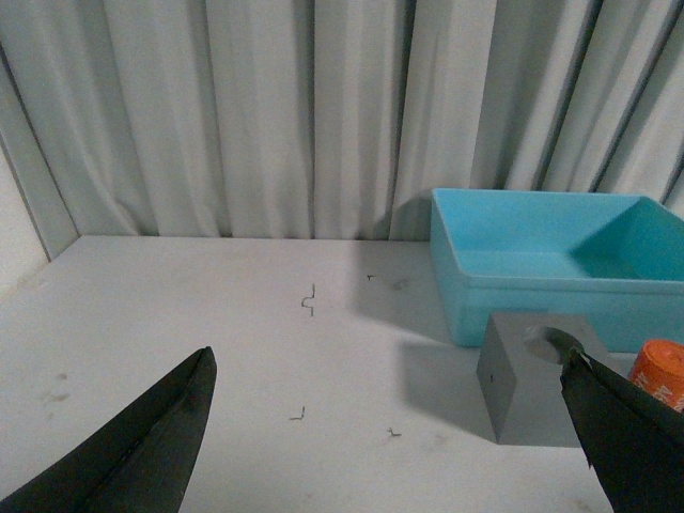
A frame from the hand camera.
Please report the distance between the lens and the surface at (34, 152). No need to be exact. 59 centimetres
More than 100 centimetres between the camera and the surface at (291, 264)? No
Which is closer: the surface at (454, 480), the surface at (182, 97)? The surface at (454, 480)
